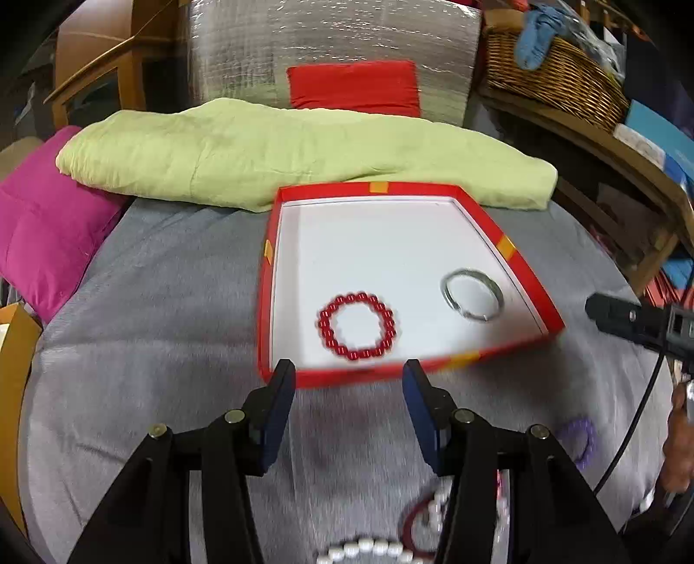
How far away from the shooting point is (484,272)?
0.266 m

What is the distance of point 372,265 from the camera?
260 mm

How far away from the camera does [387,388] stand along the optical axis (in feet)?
0.599

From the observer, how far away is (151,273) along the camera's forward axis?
250 mm

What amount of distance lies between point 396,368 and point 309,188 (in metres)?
0.266

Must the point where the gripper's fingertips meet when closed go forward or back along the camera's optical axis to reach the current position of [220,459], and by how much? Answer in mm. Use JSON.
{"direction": "back", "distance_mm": 75}

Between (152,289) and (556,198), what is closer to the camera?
(152,289)

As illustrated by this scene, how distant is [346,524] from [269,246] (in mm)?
239

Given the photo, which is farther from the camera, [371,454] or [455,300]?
[455,300]

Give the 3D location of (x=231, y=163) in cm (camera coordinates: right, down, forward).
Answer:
(-14.6, -17.2, 28.5)

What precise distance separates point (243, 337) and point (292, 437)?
93mm

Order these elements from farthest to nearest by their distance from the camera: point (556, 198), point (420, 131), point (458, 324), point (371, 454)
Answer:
1. point (556, 198)
2. point (420, 131)
3. point (458, 324)
4. point (371, 454)

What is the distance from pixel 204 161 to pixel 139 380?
0.870 ft

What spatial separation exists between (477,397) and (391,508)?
4.11 inches

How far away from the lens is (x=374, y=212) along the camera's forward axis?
33.0 centimetres

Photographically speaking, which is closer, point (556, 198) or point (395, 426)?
point (395, 426)

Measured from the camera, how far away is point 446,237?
0.303 metres

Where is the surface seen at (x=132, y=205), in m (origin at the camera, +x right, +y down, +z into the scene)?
(-0.352, -0.152, 0.312)

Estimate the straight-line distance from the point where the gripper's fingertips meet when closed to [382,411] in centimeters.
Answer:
6.5

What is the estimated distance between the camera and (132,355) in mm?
181

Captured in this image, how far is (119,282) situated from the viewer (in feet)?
0.776

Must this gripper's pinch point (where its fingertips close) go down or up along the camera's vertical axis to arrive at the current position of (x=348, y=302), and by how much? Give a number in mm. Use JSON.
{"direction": "up", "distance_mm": 31}

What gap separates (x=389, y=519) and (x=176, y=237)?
37.3cm

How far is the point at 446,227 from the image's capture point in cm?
31.7

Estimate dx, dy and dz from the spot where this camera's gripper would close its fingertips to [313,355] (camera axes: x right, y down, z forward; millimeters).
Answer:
(-24, 8, 63)

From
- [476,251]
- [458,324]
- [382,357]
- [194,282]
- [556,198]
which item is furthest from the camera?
[556,198]

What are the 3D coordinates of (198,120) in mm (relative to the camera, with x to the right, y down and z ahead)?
(-269, -322, 348)
